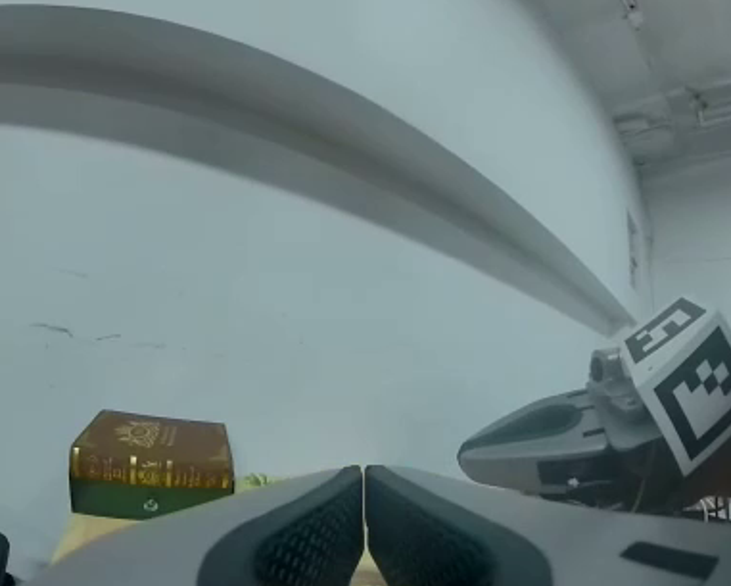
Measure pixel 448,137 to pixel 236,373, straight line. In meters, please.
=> 0.664 m
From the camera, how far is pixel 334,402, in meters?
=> 0.603 m
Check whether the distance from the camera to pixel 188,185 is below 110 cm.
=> Yes
